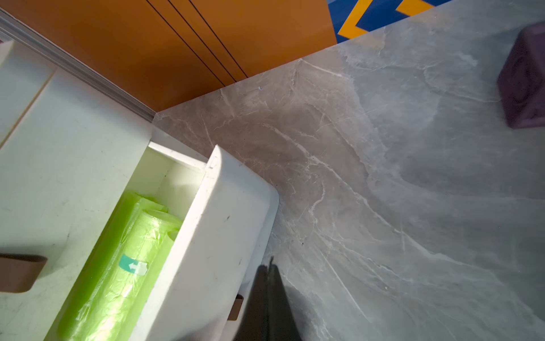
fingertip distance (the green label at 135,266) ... 7 in
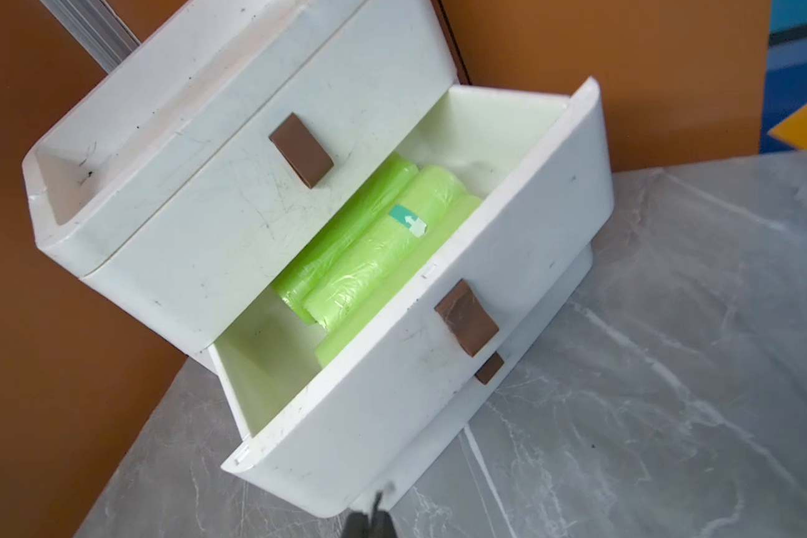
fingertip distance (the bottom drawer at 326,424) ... 4 in
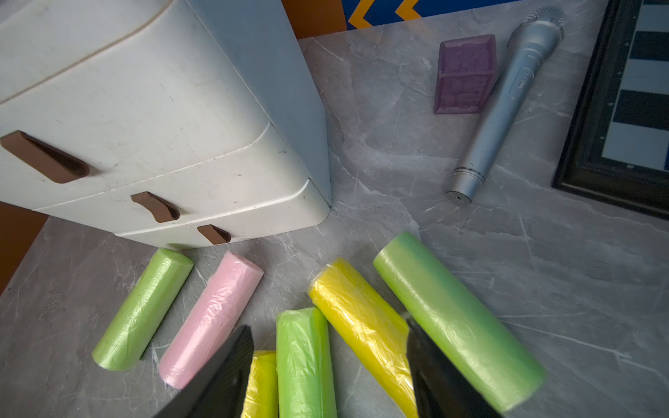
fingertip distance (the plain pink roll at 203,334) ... 8 in
